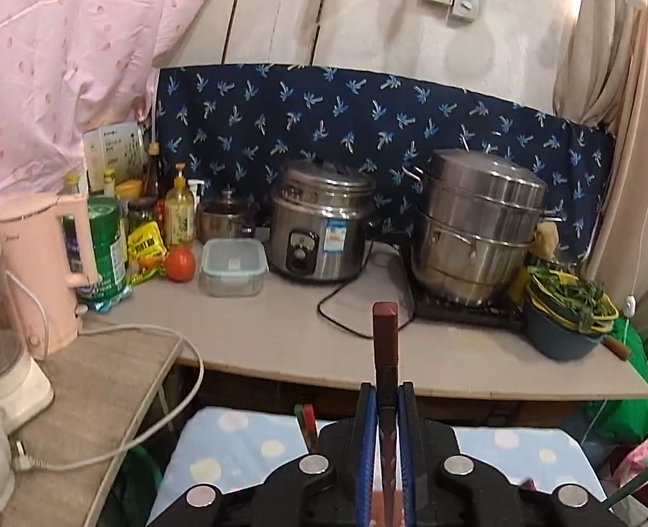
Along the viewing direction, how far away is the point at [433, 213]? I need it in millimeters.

It's 761 millimeters away.

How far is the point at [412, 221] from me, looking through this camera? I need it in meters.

The depth is 1.121 meters.

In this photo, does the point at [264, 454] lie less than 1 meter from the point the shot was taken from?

Yep.

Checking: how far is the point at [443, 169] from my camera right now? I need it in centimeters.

The depth is 72.7 centimeters.

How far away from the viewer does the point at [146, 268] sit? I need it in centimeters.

Approximately 79.8 centimeters.

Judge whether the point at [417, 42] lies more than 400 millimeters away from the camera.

Yep.

